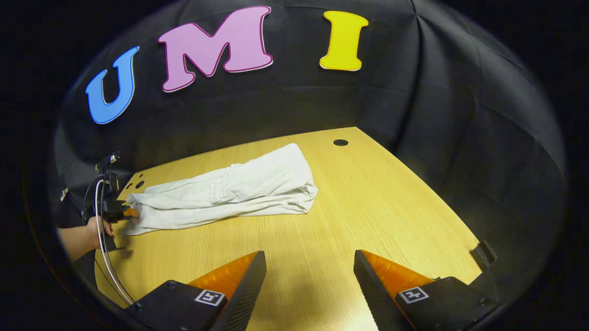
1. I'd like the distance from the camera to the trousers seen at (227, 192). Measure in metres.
0.424 m
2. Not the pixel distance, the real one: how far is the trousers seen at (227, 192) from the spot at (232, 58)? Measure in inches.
17.9 in
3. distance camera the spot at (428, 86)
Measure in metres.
0.508 m
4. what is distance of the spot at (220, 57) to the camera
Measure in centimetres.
40.2 cm
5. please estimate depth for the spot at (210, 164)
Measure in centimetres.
59.3 cm
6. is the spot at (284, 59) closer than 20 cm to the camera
no
